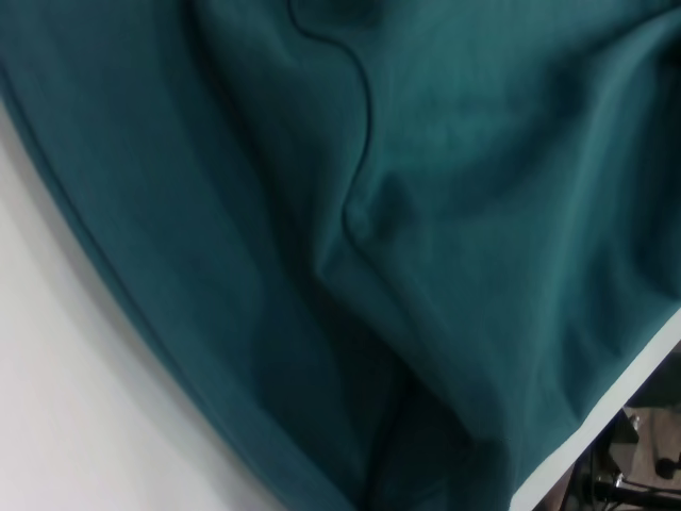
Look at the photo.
the spot at (163,492) depth: 16.2 cm
closest between the spot at (413,480) and the spot at (106,38): the spot at (106,38)
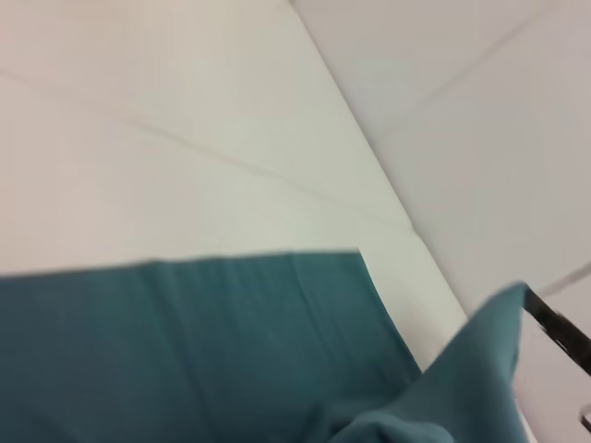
the spot at (185,353) depth: 36.5 cm
closest between the spot at (425,279) and the spot at (394,34): the spot at (425,279)
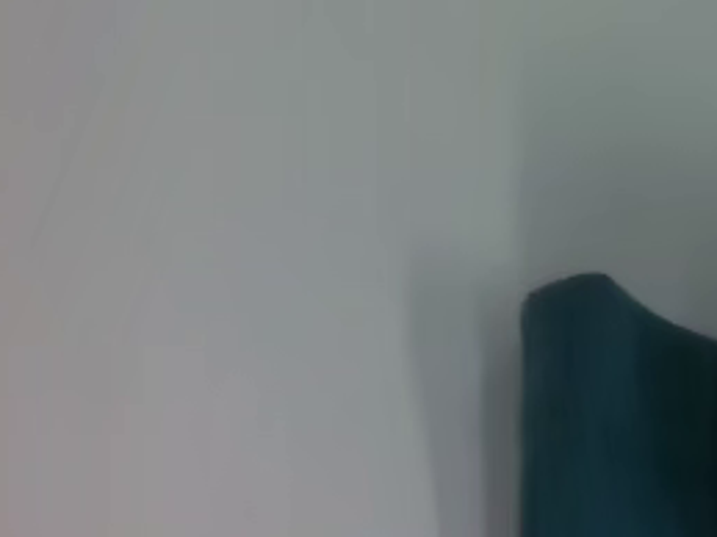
the spot at (436,269) depth: 25.0 cm
